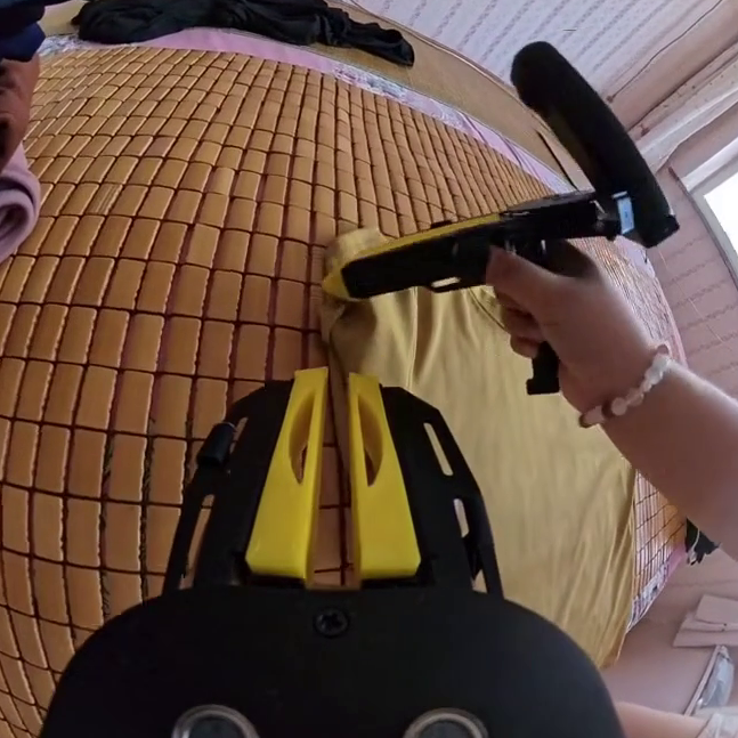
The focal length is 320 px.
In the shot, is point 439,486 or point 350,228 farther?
point 350,228

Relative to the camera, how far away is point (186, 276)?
0.648ft

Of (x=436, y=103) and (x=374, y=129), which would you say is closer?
(x=374, y=129)

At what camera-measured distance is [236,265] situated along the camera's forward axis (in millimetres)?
218

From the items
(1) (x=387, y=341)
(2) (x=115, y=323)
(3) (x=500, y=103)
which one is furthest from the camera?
(3) (x=500, y=103)

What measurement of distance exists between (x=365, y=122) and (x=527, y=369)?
39.9cm

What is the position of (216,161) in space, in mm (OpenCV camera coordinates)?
(-141, -198, 244)

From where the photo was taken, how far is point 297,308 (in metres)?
0.229

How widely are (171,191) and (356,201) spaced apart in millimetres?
176

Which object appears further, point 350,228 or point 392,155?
point 392,155

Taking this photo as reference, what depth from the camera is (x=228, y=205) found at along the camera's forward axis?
233mm

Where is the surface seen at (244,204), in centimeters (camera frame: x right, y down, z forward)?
(-10.3, -14.0, 23.8)

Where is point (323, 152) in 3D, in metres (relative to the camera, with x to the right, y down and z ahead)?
(-0.047, -0.240, 0.306)

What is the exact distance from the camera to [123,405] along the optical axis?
0.513ft

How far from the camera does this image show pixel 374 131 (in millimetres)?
382

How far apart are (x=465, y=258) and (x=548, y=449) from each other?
25.4cm

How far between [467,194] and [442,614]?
1.608ft

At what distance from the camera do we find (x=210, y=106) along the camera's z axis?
26.5 centimetres

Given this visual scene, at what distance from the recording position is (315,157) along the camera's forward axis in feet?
0.980

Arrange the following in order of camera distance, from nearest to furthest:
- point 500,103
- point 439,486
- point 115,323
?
point 439,486 < point 115,323 < point 500,103

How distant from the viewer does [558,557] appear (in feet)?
0.900

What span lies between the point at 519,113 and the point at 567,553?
132.8 centimetres

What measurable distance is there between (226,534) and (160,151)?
33.2 cm
